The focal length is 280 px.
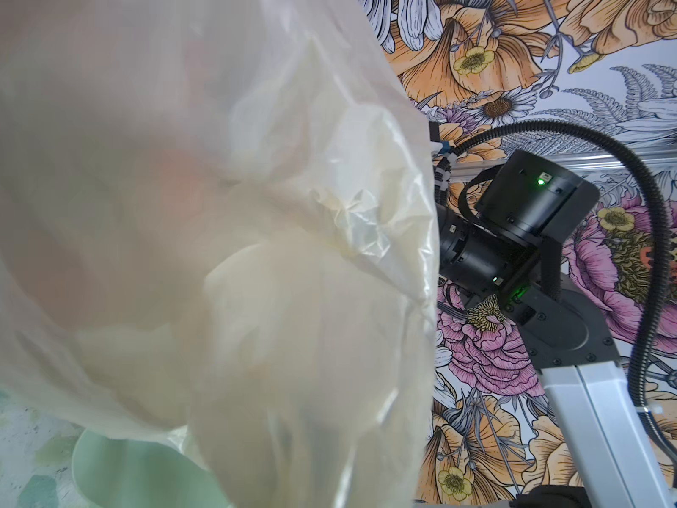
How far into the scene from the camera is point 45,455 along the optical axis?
0.559 ft

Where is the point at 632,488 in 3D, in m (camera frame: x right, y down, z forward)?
(0.246, 0.186, 0.285)

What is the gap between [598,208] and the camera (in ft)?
2.551

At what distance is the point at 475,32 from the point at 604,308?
61.5 centimetres

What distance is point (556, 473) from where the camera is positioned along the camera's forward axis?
0.664 m

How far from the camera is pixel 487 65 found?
0.589 metres

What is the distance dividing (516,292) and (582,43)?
53.0 centimetres

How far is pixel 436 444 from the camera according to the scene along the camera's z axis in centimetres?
74.3

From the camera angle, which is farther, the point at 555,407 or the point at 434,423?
the point at 434,423

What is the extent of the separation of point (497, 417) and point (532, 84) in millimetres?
679

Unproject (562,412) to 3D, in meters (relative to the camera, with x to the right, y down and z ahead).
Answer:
(0.197, 0.132, 0.289)

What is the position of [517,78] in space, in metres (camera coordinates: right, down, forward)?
(0.352, -0.329, 0.611)

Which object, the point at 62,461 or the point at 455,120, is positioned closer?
the point at 62,461

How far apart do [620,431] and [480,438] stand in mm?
519

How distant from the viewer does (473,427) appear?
2.397 feet

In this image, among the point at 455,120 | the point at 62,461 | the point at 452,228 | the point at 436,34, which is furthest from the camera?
the point at 455,120

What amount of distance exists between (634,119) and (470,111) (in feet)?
1.052

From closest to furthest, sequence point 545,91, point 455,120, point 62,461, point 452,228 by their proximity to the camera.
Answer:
point 62,461 → point 452,228 → point 545,91 → point 455,120

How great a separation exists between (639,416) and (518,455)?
1.704ft

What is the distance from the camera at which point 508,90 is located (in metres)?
0.638

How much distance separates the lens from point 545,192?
251mm

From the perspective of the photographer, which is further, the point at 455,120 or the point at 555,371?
the point at 455,120

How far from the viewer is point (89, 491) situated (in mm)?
146
